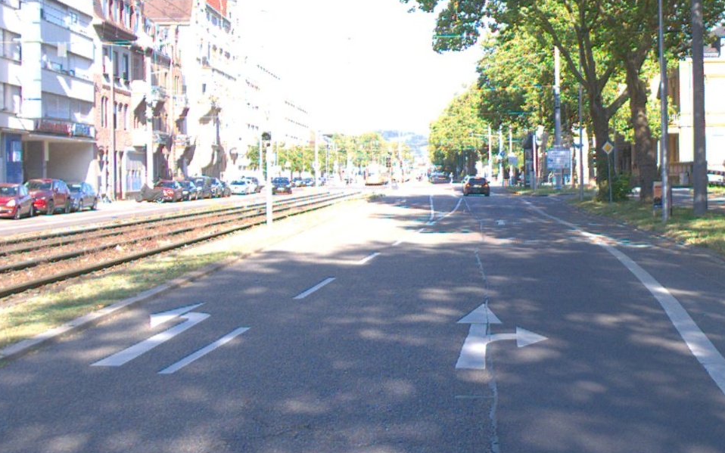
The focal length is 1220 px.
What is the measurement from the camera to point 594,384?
31.2 ft

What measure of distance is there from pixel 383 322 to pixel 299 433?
6.09 m

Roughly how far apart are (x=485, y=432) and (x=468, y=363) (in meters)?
3.04

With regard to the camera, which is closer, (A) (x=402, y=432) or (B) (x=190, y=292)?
(A) (x=402, y=432)

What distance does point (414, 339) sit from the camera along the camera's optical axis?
12.3 metres

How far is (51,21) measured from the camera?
253 ft

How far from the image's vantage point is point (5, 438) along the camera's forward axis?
791 cm

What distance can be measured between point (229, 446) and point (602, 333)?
20.1 ft

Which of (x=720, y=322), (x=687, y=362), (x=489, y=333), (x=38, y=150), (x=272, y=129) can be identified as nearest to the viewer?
(x=687, y=362)

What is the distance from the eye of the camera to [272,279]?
65.0ft

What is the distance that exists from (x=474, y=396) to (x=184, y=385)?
7.43 ft

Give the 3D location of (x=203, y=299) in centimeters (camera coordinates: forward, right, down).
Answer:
(1681, -210, 92)

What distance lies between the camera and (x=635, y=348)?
462 inches

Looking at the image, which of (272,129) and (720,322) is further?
(272,129)

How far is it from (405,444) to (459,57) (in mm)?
43982

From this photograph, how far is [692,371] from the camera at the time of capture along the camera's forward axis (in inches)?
404

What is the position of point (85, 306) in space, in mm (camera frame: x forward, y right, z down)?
(15318, -3305, 911)

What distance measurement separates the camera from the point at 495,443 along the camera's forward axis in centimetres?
741

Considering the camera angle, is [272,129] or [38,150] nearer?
[272,129]

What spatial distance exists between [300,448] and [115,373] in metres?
3.39

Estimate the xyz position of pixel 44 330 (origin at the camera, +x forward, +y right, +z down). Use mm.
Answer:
(12913, -3192, 989)

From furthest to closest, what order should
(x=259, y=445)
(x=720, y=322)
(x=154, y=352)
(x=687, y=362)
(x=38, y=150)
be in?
1. (x=38, y=150)
2. (x=720, y=322)
3. (x=154, y=352)
4. (x=687, y=362)
5. (x=259, y=445)

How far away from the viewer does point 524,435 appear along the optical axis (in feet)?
24.9
